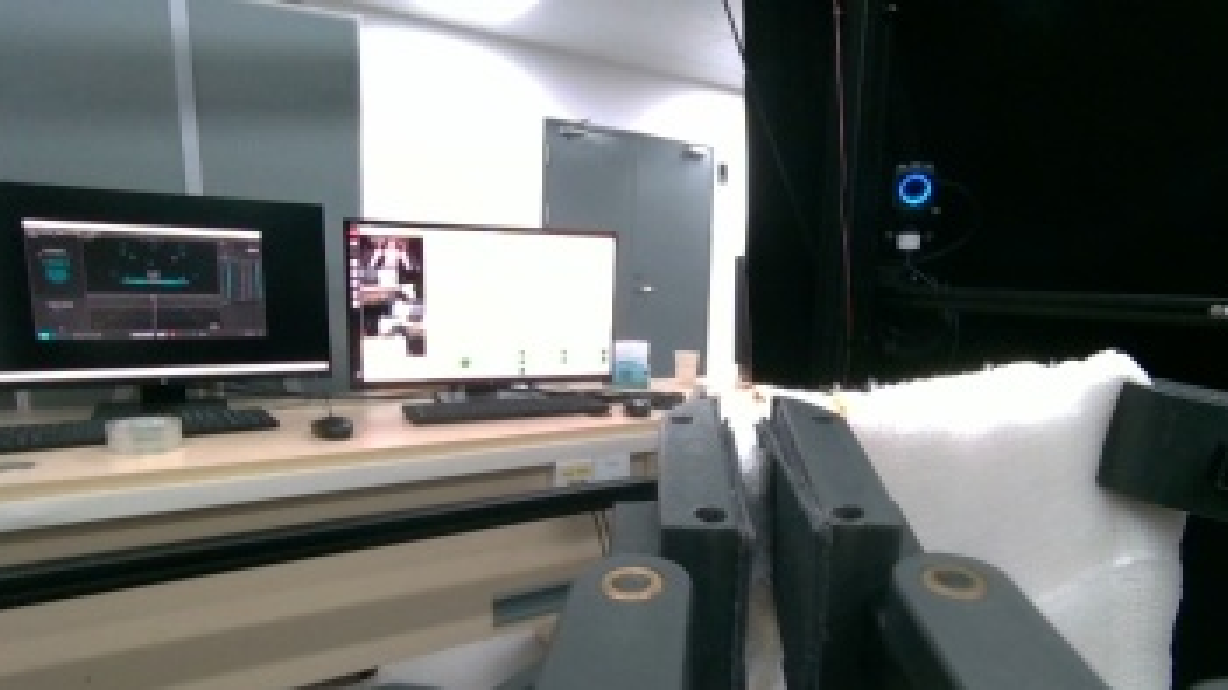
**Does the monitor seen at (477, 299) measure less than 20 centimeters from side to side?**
No.

